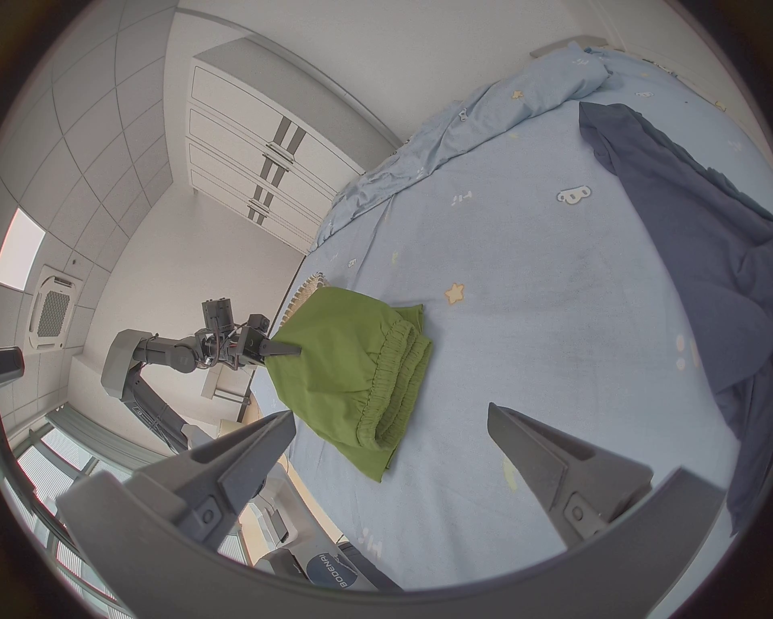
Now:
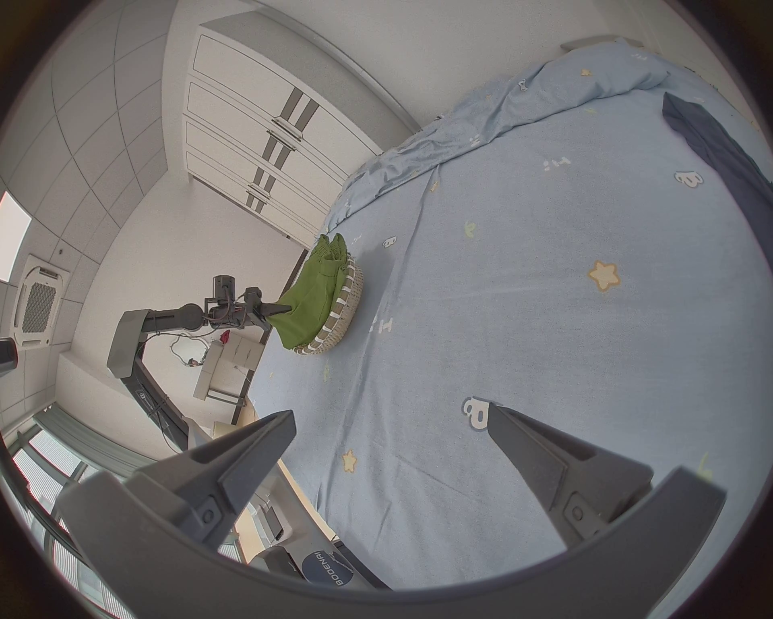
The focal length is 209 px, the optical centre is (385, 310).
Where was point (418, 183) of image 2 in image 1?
[379, 210]
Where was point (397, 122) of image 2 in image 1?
[380, 140]
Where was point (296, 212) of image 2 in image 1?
[294, 225]
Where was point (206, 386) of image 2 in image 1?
[213, 386]
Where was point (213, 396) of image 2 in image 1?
[220, 395]
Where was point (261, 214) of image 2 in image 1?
[262, 226]
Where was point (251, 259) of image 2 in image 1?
[254, 267]
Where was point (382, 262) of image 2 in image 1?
[344, 280]
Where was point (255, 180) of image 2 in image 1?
[255, 196]
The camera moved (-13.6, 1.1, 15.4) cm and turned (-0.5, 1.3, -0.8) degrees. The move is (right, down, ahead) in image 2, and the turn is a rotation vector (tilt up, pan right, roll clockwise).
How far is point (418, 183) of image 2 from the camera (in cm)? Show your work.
In image 1: (379, 210)
Lens distortion: too large to triangulate
Depth ≈ 57.8 cm
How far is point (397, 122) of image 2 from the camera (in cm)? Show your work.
In image 1: (380, 140)
Lens distortion: too large to triangulate
Depth ≈ 117.2 cm
